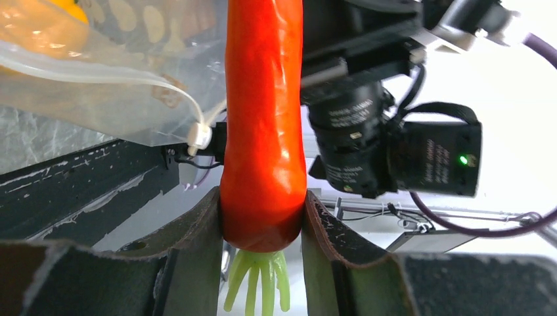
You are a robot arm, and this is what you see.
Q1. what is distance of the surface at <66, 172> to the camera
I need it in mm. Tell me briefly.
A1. Looking through the camera, the surface at <66, 172> is about 319 millimeters away.

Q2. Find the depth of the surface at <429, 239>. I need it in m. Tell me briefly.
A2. The surface at <429, 239> sits 0.769 meters from the camera.

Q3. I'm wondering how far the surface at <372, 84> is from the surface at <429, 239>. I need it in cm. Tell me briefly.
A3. The real-world distance between the surface at <429, 239> and the surface at <372, 84> is approximately 73.2 centimeters.

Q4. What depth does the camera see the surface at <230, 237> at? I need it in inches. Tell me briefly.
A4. The estimated depth of the surface at <230, 237> from the camera is 4.8 inches.

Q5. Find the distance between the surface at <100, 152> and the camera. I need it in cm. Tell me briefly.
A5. The distance from the camera to the surface at <100, 152> is 36.8 centimeters.

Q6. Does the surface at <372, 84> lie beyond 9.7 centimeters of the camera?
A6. yes

